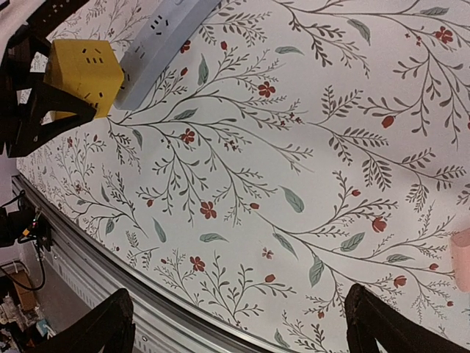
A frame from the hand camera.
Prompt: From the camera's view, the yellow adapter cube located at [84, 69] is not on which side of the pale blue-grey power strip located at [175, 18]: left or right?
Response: right

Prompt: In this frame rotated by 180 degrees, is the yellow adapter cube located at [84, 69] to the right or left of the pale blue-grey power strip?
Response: right

